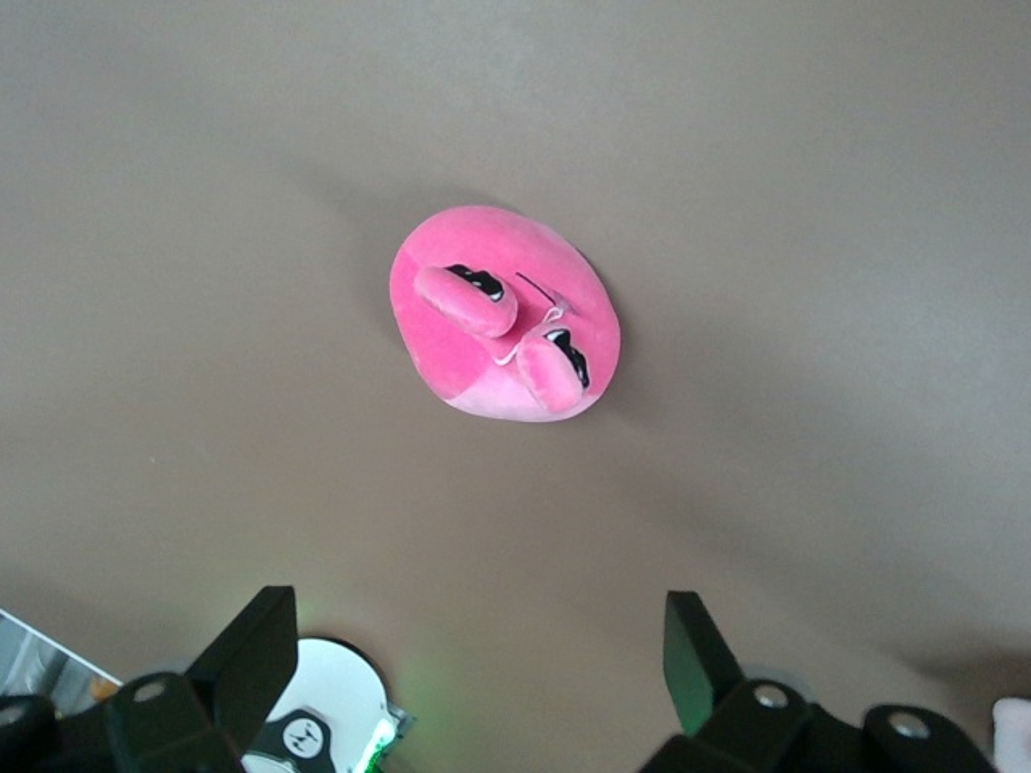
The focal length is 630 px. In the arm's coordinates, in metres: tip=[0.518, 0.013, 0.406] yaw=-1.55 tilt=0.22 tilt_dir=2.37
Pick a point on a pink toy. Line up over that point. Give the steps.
Pink toy: pixel (503, 310)
Spot straight below the gripper: (559, 413)
Offset right in the picture ≈ -0.032 m
Offset up in the picture ≈ 0.061 m
Picture right, in the arm's axes = (cos(yaw), sin(yaw)) = (cos(-1.55), sin(-1.55)) = (0.021, -1.000)
Picture up, in the arm's axes = (-sin(yaw), cos(yaw)) = (1.000, 0.021)
Move = offset right * picture right + offset up * picture up = -0.032 * (0.021, -1.000) + 0.061 * (1.000, 0.021) = (0.060, 0.033) m
New position = tip + move = (0.518, 0.013) + (0.060, 0.033) = (0.578, 0.046) m
Length of the move = sqrt(0.060^2 + 0.033^2) = 0.068 m
Lined up to begin with (within 0.02 m)? 0.068 >= 0.02, so no
